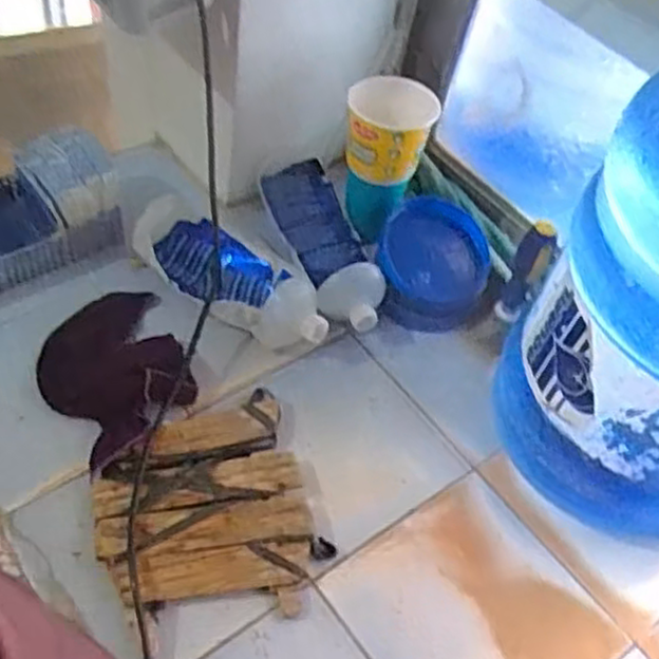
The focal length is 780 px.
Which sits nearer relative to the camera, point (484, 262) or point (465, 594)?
point (465, 594)

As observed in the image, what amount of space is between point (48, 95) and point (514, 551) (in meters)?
0.895

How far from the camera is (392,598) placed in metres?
0.682

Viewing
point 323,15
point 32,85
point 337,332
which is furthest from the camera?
point 32,85

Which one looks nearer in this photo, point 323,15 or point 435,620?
point 435,620

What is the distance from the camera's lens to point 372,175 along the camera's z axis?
852 millimetres

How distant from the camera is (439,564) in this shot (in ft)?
2.323

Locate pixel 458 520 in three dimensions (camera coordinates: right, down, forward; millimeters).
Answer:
(121, 179, 736)

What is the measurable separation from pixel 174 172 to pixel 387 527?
0.519 m

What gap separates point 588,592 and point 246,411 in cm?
35.5

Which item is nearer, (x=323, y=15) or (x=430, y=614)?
(x=430, y=614)

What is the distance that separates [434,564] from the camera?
707 millimetres

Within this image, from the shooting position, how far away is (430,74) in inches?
37.18

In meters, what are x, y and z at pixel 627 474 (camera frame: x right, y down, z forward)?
(0.243, 0.119, 0.652)

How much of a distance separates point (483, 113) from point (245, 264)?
32.6cm

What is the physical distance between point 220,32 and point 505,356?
1.358ft

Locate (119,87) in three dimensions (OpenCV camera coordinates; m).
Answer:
(-0.294, -0.339, 1.089)

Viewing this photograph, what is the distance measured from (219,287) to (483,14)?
1.333 feet

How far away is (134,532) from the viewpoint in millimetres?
659

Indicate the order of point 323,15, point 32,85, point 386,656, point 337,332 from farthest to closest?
point 32,85, point 323,15, point 337,332, point 386,656

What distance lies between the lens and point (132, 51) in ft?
3.344

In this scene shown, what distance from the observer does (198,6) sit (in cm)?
69.5

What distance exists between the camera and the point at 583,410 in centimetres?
64.7
